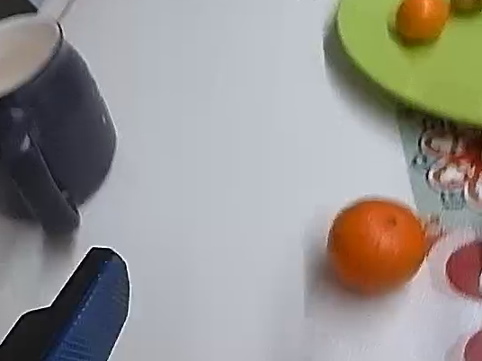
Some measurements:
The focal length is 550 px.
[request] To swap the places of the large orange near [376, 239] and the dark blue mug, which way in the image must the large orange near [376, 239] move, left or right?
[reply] Left.
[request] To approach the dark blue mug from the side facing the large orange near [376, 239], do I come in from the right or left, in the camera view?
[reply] Right.
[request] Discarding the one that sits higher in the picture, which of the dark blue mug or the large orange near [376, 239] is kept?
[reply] The large orange.
